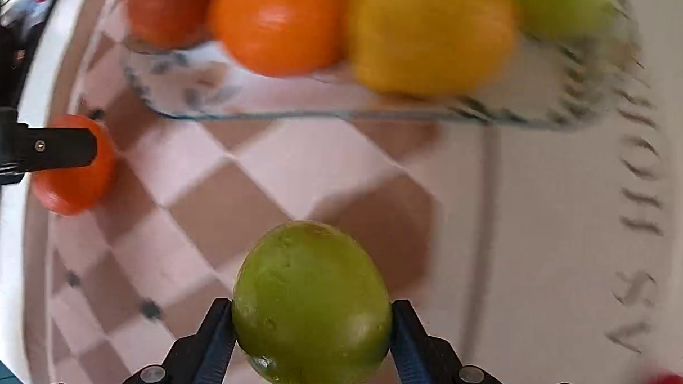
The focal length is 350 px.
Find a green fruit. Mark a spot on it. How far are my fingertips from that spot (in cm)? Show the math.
Where the fingertips would meet: pixel (312, 313), depth ≈ 12.9 cm
Green fruit: pixel (312, 314), depth ≈ 8.6 cm
Forward = object depth − fingertip depth = 8.6 − 12.9 = -4.3 cm
Right of the fingertips ≈ 0.0 cm
Down from the fingertips ≈ -1.2 cm
Distance = √(forward² + right² + down²) = √((-4.3)² + 0.0² + (-1.2)²) = 4.5 cm
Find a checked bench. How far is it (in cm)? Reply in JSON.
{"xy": [256, 196], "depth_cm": 15.5}
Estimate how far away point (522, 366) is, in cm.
11.4
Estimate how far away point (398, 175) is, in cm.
13.7
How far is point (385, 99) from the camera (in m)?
0.131
